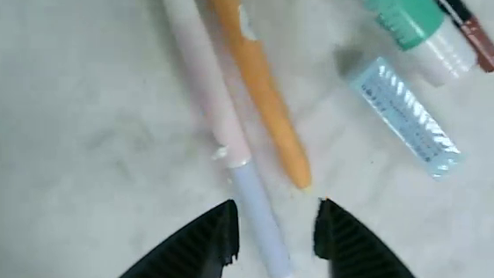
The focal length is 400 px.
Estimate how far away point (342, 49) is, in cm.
17.0
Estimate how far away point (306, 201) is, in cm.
18.7
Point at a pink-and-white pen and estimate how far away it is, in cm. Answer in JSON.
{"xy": [187, 25], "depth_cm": 15.5}
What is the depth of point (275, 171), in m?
0.180
